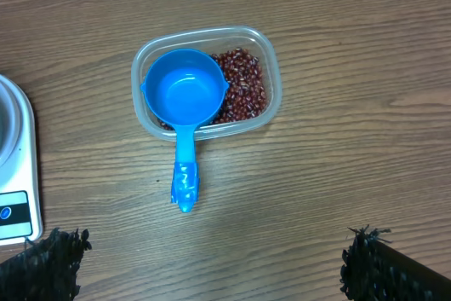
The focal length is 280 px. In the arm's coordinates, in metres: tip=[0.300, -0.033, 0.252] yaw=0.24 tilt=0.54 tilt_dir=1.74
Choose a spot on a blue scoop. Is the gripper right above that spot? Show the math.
Blue scoop: at (184, 87)
Going straight down, the gripper lands at: (209, 195)
Offset right in the image ≈ -0.033 m
Offset up in the image ≈ 0.132 m
Image right, in the arm's axes = (cos(yaw), sin(yaw)) = (cos(0.24), sin(0.24)) = (0.971, 0.238)
Image up, in the arm's axes = (-sin(yaw), cos(yaw)) = (-0.238, 0.971)
Move = offset right × image right + offset up × image up = -0.033 × (0.971, 0.238) + 0.132 × (-0.238, 0.971) = (-0.063, 0.120) m
Goal = tip + move = (0.300, -0.033) + (-0.063, 0.120) = (0.237, 0.087) m
Distance to move = √((-0.063)² + 0.120²) = 0.136 m
Lined up (within 0.02 m)? 0.136 ≥ 0.02, so no
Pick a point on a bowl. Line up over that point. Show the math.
Bowl: at (216, 40)
Going straight down, the gripper lands at: (209, 195)
Offset right in the image ≈ 0.005 m
Offset up in the image ≈ 0.178 m
Image right, in the arm's axes = (cos(yaw), sin(yaw)) = (cos(0.24), sin(0.24)) = (0.971, 0.238)
Image up, in the arm's axes = (-sin(yaw), cos(yaw)) = (-0.238, 0.971)
Move = offset right × image right + offset up × image up = 0.005 × (0.971, 0.238) + 0.178 × (-0.238, 0.971) = (-0.038, 0.174) m
Goal = tip + move = (0.300, -0.033) + (-0.038, 0.174) = (0.262, 0.141) m
Distance to move = √((-0.038)² + 0.174²) = 0.178 m
Lined up already (within 0.02 m)? 0.178 ≥ 0.02, so no
